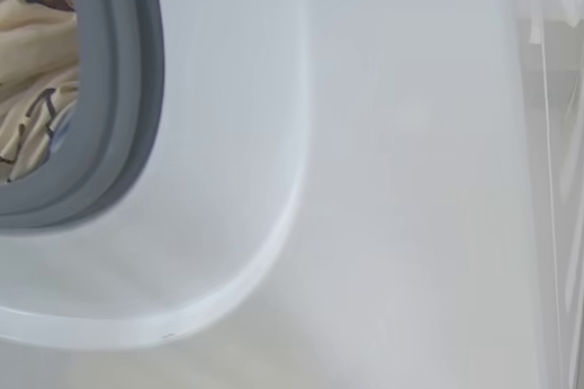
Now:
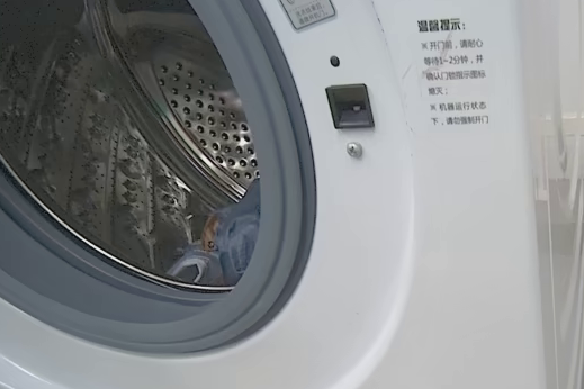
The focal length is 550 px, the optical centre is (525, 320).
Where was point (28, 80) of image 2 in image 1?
out of view
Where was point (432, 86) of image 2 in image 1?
out of view
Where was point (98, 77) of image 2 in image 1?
out of view
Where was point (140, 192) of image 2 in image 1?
out of view
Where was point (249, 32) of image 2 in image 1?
out of view
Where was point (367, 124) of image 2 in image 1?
out of view
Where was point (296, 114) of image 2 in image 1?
out of view
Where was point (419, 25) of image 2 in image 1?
out of view
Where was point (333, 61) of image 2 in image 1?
out of view
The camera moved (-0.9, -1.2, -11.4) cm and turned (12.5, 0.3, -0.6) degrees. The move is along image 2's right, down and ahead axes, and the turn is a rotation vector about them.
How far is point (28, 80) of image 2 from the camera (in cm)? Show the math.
Match in image 1: out of view, so can't triangulate
Depth by eye ≈ 48.3 cm
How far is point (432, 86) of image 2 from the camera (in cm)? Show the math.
Match in image 1: out of view, so can't triangulate
Depth by eye ≈ 25.7 cm
